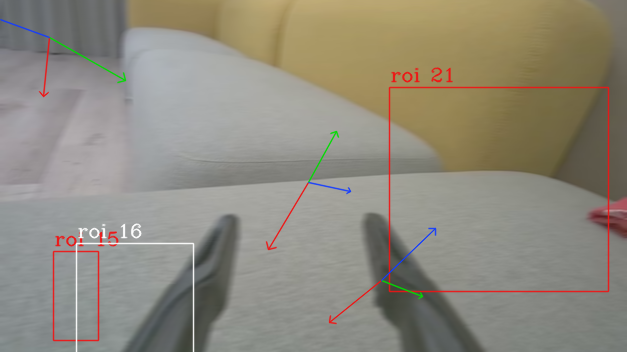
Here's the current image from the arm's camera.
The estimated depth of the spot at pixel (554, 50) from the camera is fifty-nine centimetres.
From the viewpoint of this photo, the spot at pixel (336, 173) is fifty-two centimetres away.
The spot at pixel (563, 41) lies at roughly fifty-nine centimetres from the camera.
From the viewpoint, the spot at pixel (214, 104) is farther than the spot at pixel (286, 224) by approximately thirty-five centimetres.
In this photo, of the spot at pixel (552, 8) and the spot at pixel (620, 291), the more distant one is the spot at pixel (552, 8).
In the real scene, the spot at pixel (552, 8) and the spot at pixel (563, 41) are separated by six centimetres, point to point.
